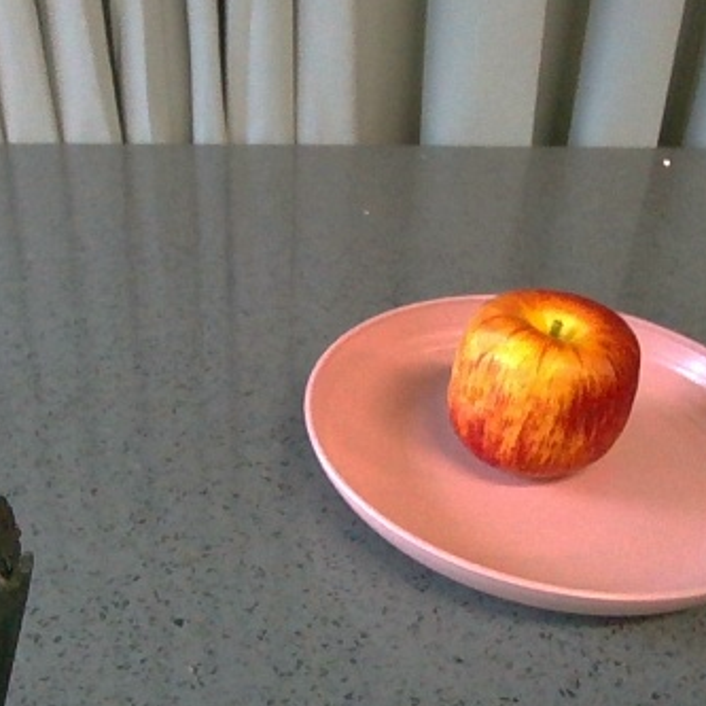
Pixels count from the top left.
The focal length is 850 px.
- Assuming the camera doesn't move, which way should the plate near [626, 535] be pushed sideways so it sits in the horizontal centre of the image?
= left
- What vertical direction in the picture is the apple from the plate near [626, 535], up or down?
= up
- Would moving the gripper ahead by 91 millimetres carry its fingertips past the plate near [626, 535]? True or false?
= False
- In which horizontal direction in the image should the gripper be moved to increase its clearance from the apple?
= left
